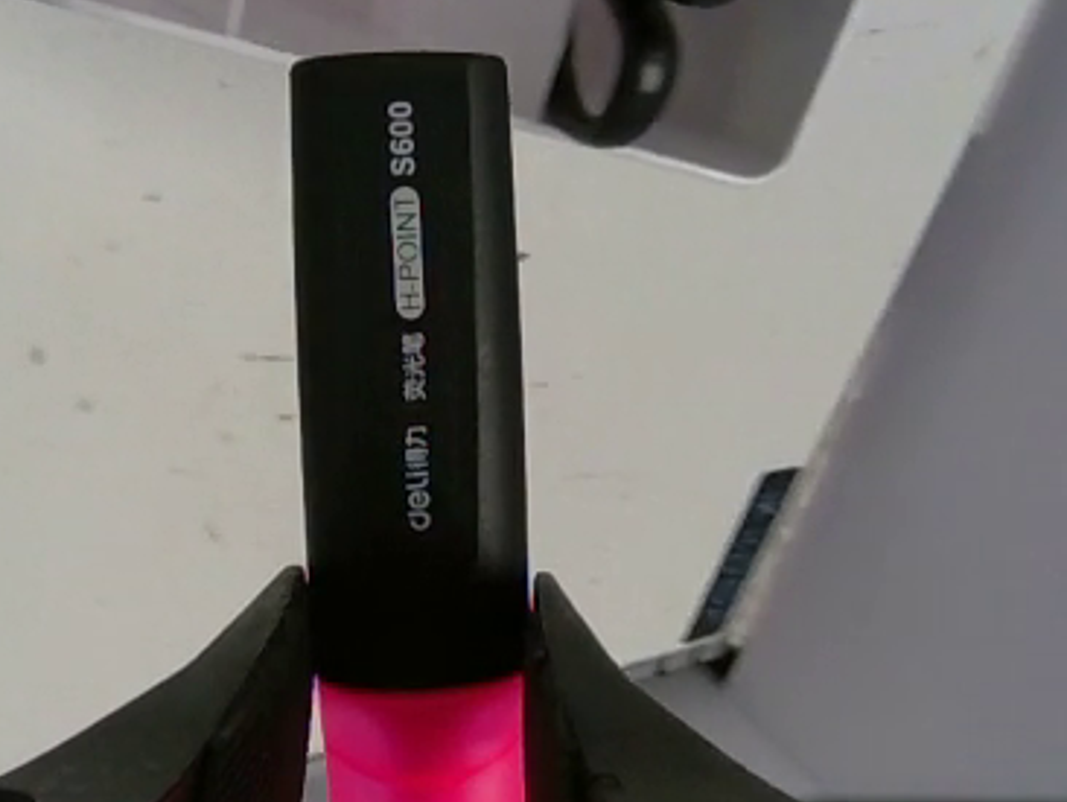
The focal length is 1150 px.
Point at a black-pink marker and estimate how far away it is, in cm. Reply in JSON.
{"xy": [412, 383], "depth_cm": 13.2}
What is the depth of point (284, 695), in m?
0.110
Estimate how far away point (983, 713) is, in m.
0.561
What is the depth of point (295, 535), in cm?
39.5
